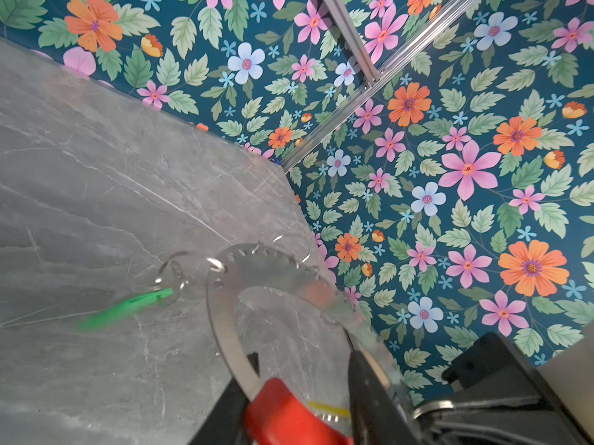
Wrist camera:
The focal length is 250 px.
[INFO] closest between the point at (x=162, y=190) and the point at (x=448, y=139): The point at (x=162, y=190).
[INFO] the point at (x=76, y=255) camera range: 299mm.
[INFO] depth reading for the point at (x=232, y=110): 664mm.
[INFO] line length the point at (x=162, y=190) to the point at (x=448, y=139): 695mm.
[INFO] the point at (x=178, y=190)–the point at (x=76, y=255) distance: 198mm.
